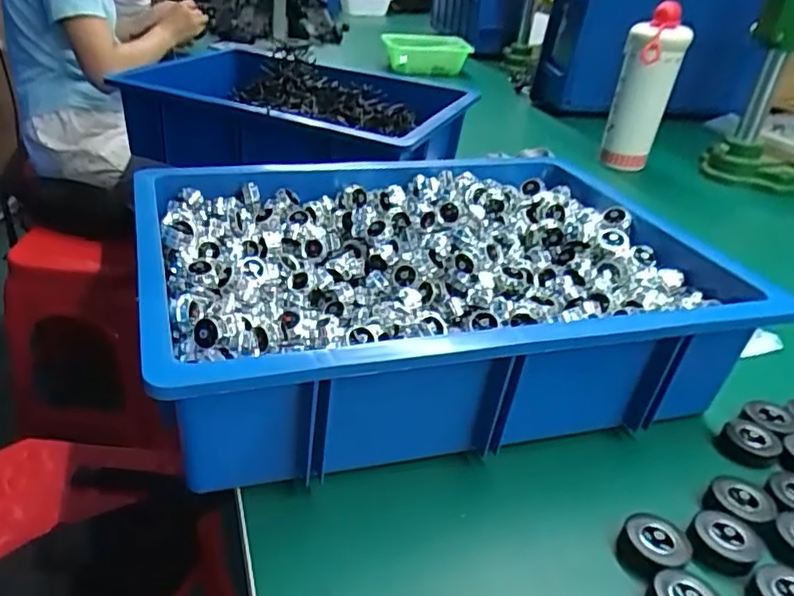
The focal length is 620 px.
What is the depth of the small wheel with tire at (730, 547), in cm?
38.0
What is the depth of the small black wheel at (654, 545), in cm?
37.6
